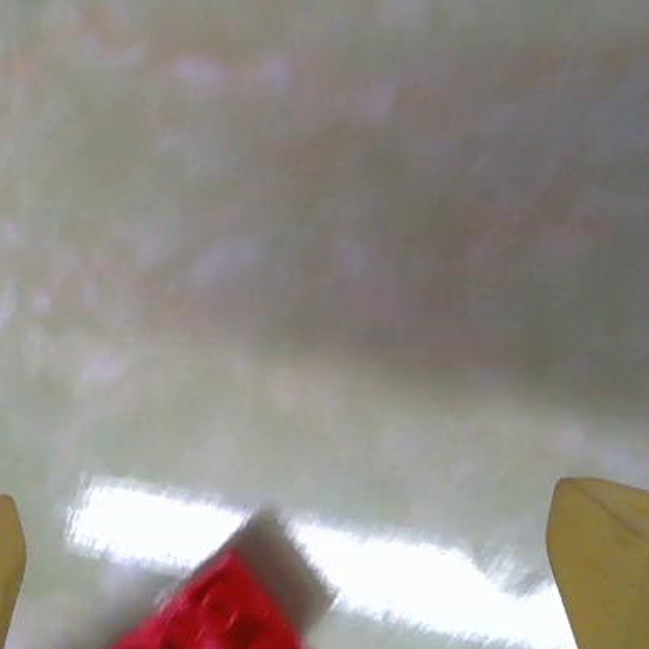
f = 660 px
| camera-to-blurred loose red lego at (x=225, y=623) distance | 6.3 inches |
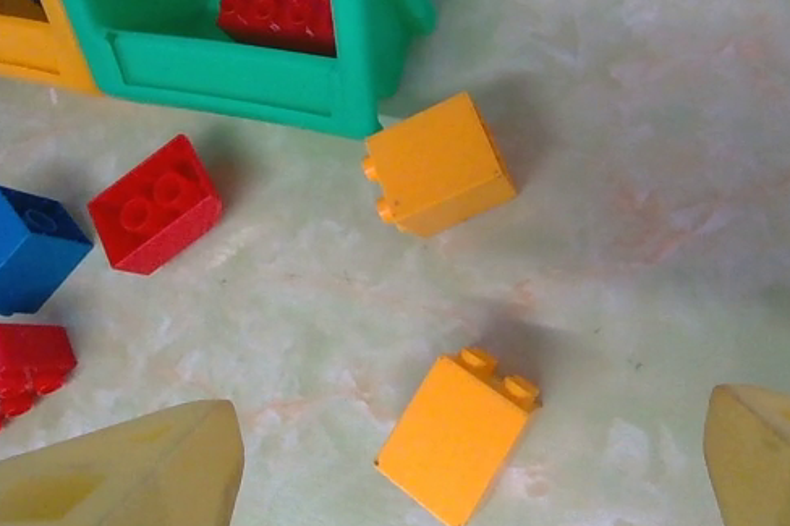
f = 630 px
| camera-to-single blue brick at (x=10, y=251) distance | 9.4 inches |
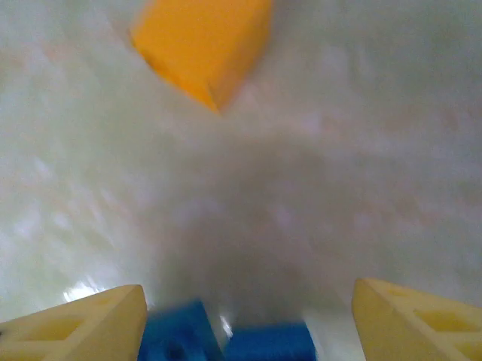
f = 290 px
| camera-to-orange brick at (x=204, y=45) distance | 3.6 inches |
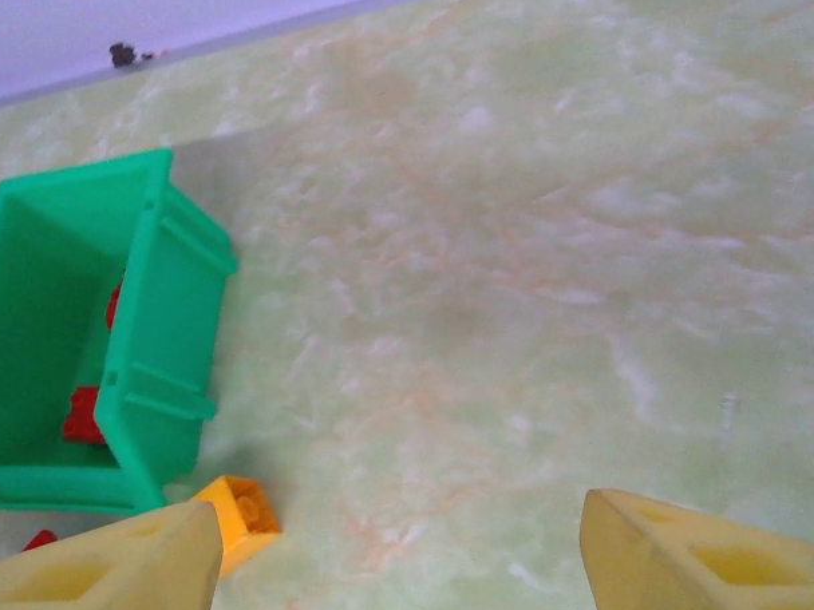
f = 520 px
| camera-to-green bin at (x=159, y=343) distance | 10.1 inches |
